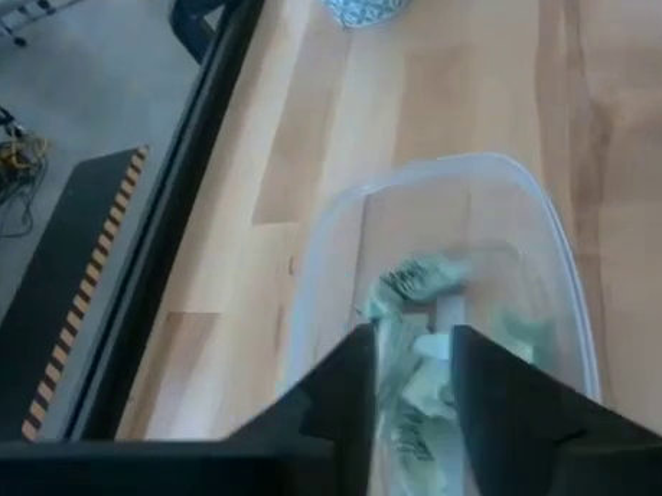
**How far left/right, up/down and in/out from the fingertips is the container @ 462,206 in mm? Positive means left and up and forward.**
[-32, 6, 120]

